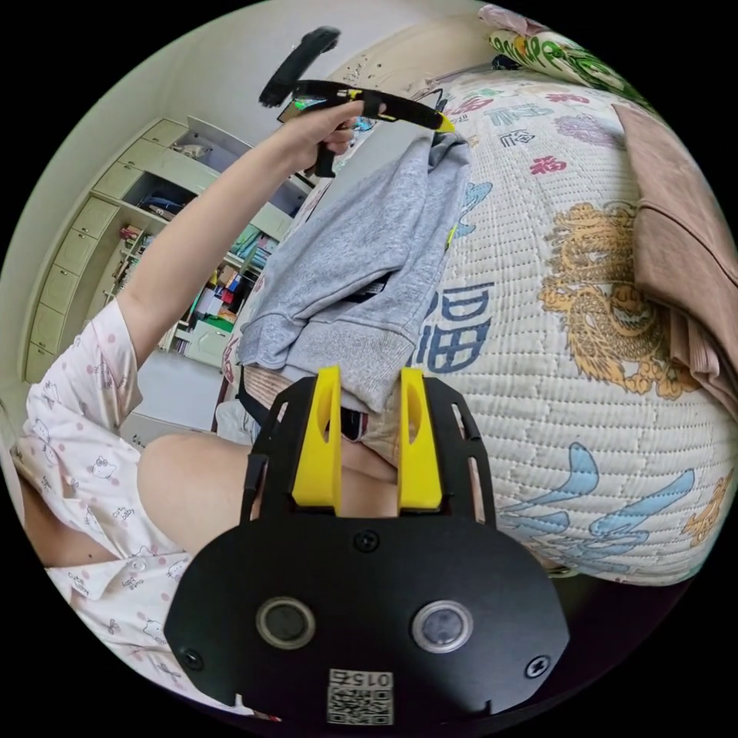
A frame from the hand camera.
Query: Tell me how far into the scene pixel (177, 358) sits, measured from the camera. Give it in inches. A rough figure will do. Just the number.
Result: 108
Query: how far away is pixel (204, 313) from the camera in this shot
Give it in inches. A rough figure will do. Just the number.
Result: 109
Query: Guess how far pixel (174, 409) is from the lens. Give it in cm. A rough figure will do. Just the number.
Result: 291
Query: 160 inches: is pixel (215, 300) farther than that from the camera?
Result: No
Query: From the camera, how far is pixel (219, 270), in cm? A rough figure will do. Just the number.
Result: 272
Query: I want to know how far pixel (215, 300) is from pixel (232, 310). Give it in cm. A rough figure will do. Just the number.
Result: 36
